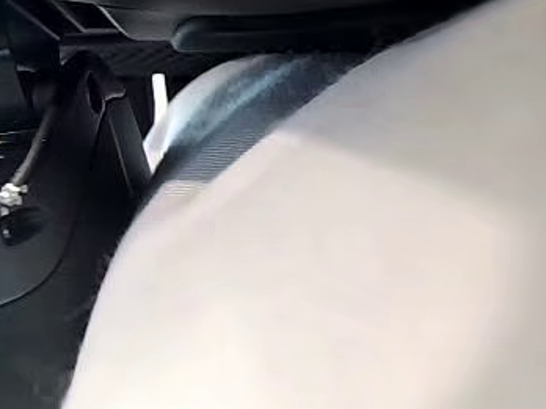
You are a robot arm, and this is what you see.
how far away is point (35,76) from point (294,94)
Measure in m. about 0.035m
What's the z-distance of point (294,94) from the camera? Measure in m. about 0.067m
Checking: how far is point (261,176) from point (347,65)? Measure in m. about 0.023m
What distance separates point (358,303) from point (267,398)? Measure in m. about 0.011m
Estimate the camera's range to point (35,76). Measure in m. about 0.056m
What is the distance between the camera and point (267,398)? Measure in m. about 0.042m
Compare the depth of point (347,65) and point (358,303). Which is farther? point (347,65)
